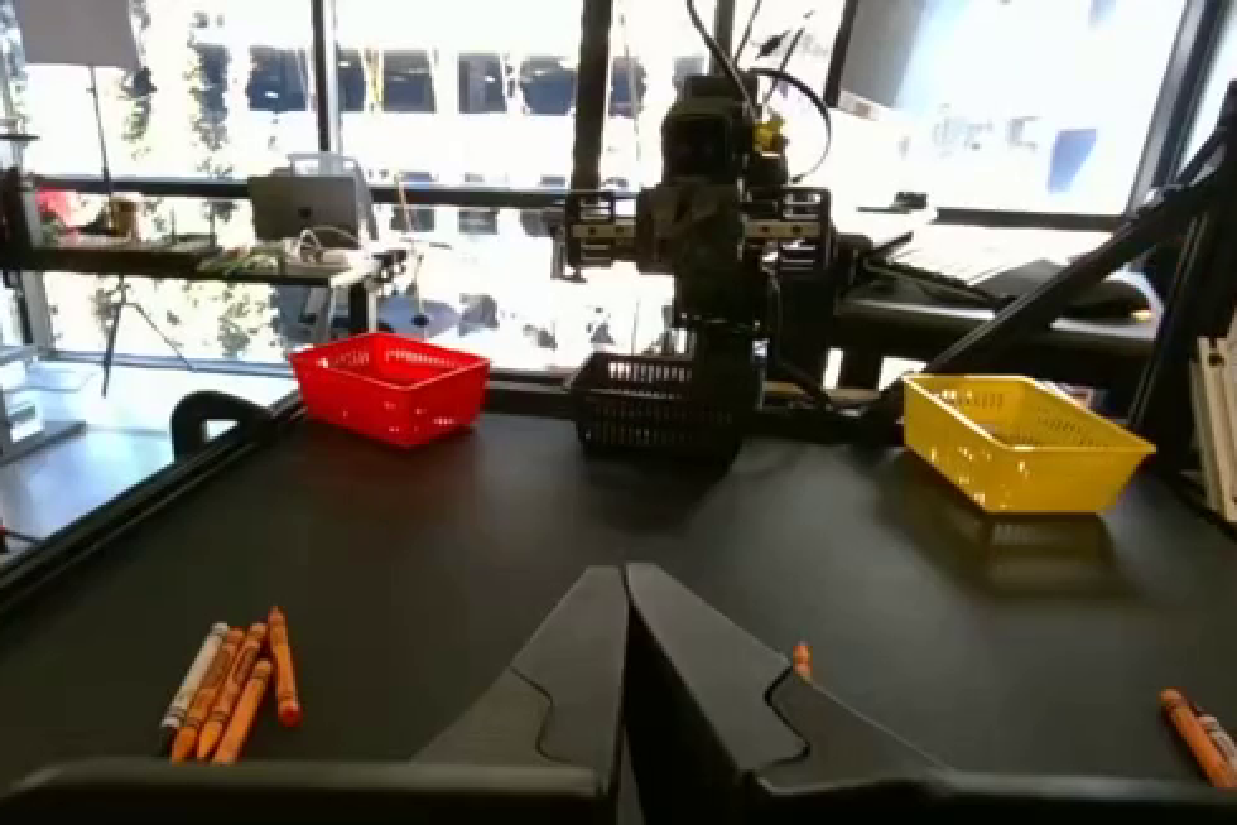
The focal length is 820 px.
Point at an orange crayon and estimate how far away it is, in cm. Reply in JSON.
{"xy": [261, 669], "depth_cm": 36.8}
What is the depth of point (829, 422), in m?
0.712
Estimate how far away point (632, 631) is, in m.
0.084
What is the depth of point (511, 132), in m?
3.104
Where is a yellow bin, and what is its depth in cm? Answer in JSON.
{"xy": [1041, 457], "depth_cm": 54.5}
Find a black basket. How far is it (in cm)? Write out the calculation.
Position in the image: (657, 404)
Edge pixels: (573, 400), (751, 414)
Apparent span = sqrt((751 - 573)^2 + (414 - 400)^2) = 179 px
Physical span ≈ 13.9 cm
Distance = focal length * physical span / apparent span = 820 * 13.9 / 179 = 63.7 cm
